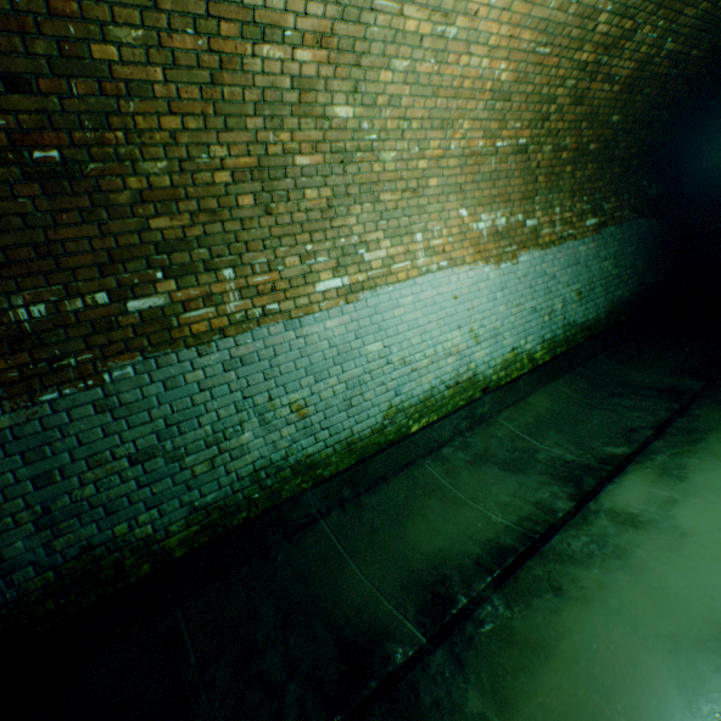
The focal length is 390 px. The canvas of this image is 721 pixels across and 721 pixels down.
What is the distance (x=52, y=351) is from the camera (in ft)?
8.61

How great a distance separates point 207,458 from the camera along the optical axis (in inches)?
127

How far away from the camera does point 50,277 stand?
2.57 meters

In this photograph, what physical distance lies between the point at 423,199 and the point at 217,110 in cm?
230

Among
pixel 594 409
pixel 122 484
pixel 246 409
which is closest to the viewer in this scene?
pixel 122 484

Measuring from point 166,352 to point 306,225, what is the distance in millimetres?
1650

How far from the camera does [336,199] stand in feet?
12.1

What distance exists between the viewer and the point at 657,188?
7561 mm

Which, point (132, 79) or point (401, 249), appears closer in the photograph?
point (132, 79)

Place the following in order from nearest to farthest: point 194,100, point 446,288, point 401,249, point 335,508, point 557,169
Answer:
point 194,100
point 335,508
point 401,249
point 446,288
point 557,169

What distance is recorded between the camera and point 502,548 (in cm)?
316

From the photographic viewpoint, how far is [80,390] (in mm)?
2729

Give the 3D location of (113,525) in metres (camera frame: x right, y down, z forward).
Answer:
(-1.82, 1.21, 2.87)

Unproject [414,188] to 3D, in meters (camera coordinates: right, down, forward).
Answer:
(0.59, -1.87, 4.19)

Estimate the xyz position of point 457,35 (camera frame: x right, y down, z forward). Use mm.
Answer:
(884, -2969, 3502)

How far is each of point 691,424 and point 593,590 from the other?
9.41ft

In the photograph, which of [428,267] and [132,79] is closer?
[132,79]

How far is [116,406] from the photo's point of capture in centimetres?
285

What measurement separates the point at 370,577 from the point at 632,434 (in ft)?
10.7

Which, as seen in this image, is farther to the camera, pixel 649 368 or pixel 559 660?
pixel 649 368

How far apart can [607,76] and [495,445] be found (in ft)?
16.7

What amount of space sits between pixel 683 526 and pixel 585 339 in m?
3.79

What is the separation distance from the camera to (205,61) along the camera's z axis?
8.47ft
